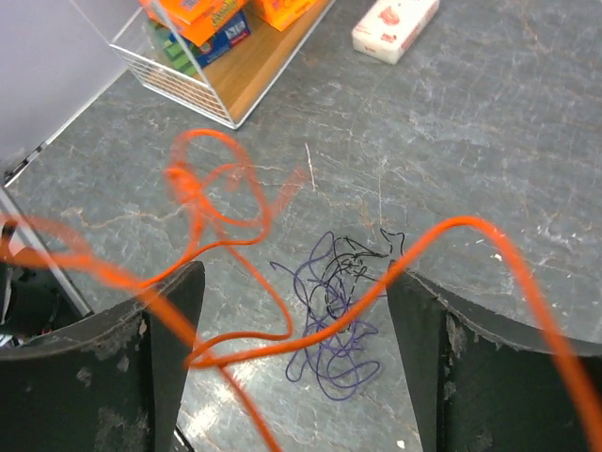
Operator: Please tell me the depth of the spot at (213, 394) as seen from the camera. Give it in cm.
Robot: It's roughly 38.4 centimetres from the lens.
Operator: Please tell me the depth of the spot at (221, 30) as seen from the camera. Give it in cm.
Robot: 50.4 centimetres.
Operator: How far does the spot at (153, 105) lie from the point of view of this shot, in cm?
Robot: Roughly 55.1 centimetres.
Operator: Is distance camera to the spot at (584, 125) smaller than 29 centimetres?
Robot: no
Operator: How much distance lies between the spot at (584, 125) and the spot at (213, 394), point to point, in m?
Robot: About 0.494 metres apart.
